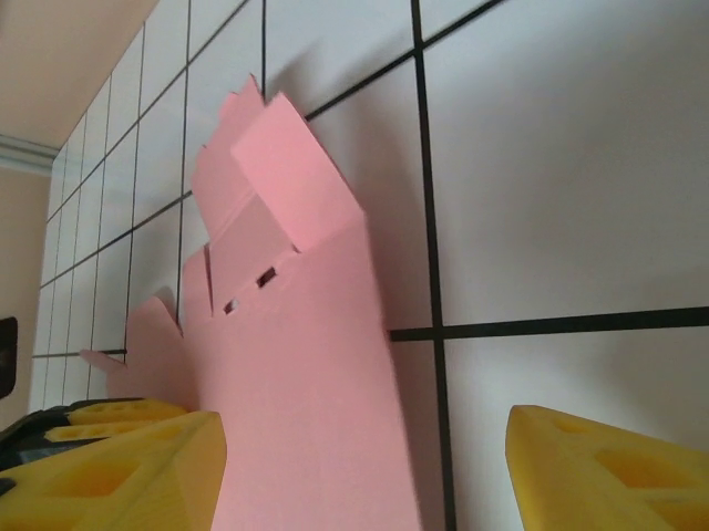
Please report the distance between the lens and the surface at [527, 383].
12 cm
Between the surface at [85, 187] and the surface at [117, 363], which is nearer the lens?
the surface at [117, 363]
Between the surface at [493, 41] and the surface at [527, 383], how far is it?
10 cm
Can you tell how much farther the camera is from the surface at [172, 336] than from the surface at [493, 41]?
15 cm
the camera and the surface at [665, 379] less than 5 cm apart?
no
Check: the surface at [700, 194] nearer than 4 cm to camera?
no
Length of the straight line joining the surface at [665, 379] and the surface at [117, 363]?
37 cm
